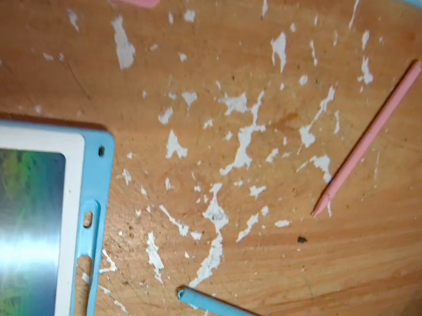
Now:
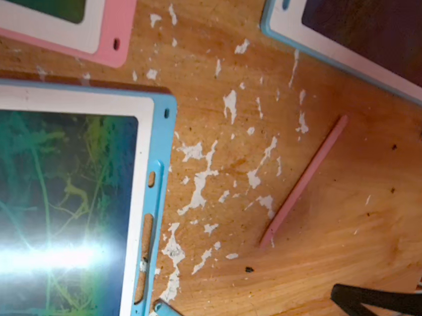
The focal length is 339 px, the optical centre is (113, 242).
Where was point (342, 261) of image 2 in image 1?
[415, 236]
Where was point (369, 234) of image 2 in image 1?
out of view
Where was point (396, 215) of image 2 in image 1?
out of view
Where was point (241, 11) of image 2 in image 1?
out of view
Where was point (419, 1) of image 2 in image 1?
out of view
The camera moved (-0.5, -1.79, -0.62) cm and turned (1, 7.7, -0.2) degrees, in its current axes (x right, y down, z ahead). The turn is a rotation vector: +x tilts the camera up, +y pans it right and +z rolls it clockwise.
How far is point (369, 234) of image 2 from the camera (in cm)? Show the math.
In image 1: out of view, so can't triangulate
Estimated depth ≈ 38.4 cm
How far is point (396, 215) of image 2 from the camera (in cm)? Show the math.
In image 1: out of view, so can't triangulate
Estimated depth ≈ 40.4 cm
